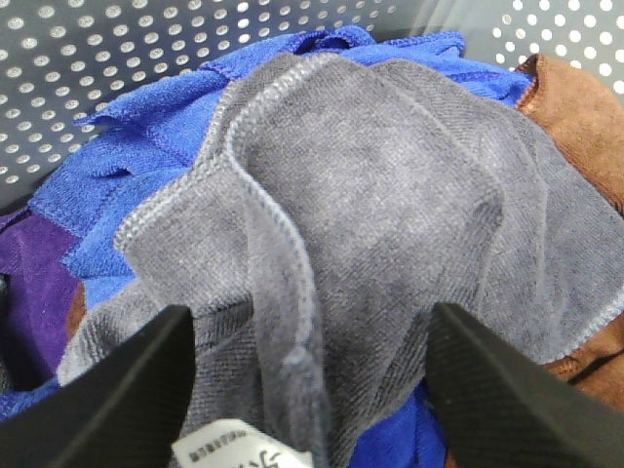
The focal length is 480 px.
**Question:** x, y, z in cm of the white printed label relative to the camera (x right, y down, z forward)?
**Answer:** (-1.6, 5.2, 10.6)

